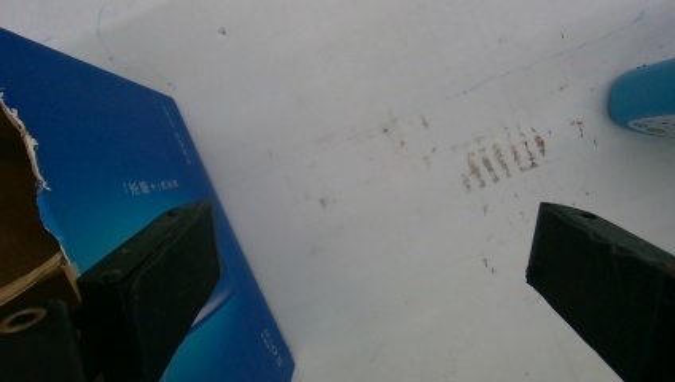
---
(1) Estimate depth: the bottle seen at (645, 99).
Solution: ~23.6cm
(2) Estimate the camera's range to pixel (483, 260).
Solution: ~28.7cm
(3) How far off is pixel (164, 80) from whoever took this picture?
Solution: ~27.5cm
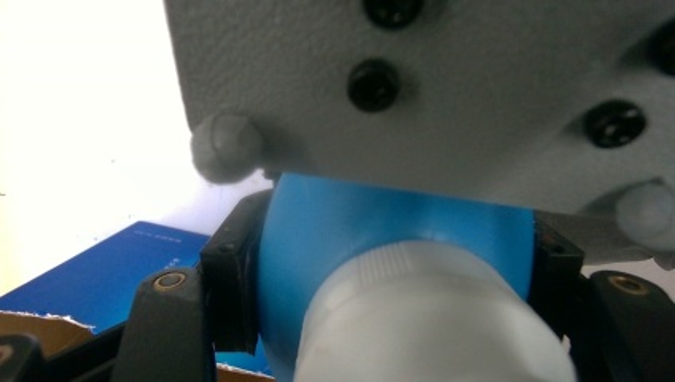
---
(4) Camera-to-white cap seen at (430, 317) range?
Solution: ~5.0cm
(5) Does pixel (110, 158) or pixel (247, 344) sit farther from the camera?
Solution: pixel (110, 158)
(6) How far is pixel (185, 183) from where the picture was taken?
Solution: ~35.3cm
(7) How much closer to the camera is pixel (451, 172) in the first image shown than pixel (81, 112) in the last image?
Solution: 5.6cm
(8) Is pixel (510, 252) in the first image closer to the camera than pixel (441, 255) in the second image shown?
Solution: nope
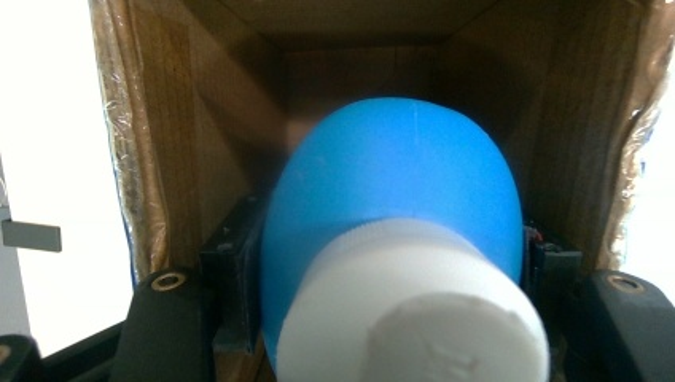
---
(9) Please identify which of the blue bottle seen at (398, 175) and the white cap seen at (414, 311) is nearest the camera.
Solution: the white cap
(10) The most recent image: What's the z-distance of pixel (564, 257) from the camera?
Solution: ~6.5cm
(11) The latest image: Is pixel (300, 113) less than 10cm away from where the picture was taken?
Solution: nope
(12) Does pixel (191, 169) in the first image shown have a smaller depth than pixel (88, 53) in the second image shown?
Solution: yep
